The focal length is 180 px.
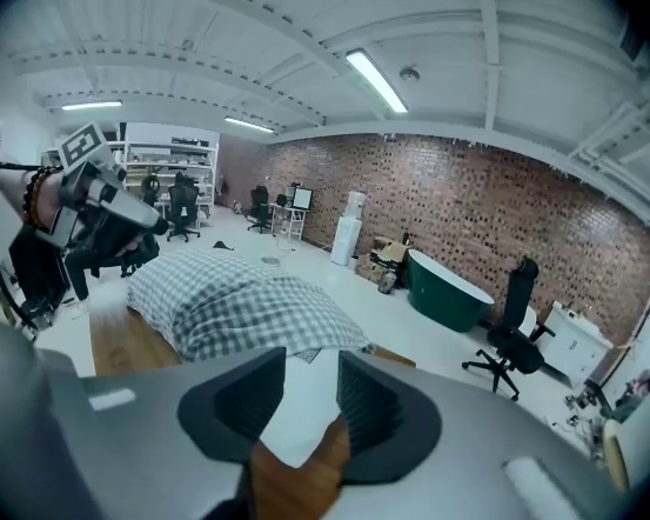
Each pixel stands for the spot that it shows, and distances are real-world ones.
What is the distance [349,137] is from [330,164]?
0.725 m

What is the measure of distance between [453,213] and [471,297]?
1.371 meters

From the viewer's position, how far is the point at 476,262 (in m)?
2.385

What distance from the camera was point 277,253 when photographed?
3235mm

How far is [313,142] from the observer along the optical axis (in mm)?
3995

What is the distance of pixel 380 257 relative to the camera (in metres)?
2.902

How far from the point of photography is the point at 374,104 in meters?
2.530

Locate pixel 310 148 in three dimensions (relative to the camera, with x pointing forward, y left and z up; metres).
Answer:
(4.046, 0.322, 2.792)

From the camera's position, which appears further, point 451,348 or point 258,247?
point 258,247

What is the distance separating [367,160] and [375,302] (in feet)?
8.938

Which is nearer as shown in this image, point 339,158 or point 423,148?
point 423,148

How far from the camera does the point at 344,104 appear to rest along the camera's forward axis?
2.900m

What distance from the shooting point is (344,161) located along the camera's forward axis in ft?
11.663

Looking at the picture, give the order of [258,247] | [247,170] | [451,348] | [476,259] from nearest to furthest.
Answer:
[451,348]
[476,259]
[258,247]
[247,170]

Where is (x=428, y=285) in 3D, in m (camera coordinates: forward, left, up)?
(2.266, -1.421, -0.342)

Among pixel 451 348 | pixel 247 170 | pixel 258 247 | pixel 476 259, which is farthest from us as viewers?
pixel 247 170

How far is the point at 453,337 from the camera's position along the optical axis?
1.929 m

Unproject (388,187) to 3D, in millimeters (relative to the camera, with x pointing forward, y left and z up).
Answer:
(3096, -1183, 1333)

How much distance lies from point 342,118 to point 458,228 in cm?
333.7

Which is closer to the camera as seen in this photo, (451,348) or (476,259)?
(451,348)

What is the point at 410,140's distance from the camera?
107.36 inches

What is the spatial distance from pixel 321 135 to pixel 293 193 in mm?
1596

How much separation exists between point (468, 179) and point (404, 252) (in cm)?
159.7
